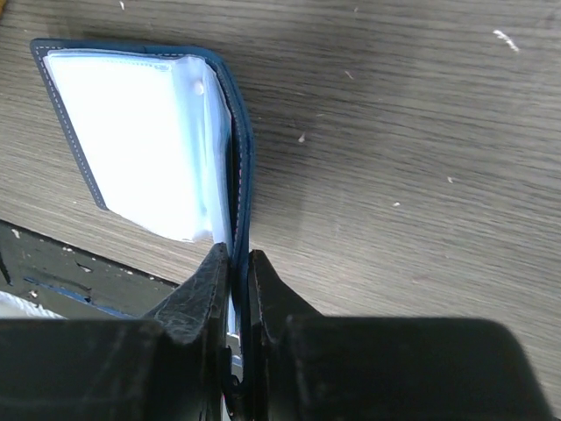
### Say which is nearer to the lens: the spot at [88, 30] or the spot at [46, 262].
(A) the spot at [88, 30]
(B) the spot at [46, 262]
A

### what is distance of the spot at [277, 140] to the camera
(A) 28.9 cm
(B) 16.9 cm
B

### Along the viewing direction, how far away is the spot at [521, 321]?
(A) 7.5 cm
(B) 18.5 cm
(C) 11.8 cm
(D) 29.0 cm
B

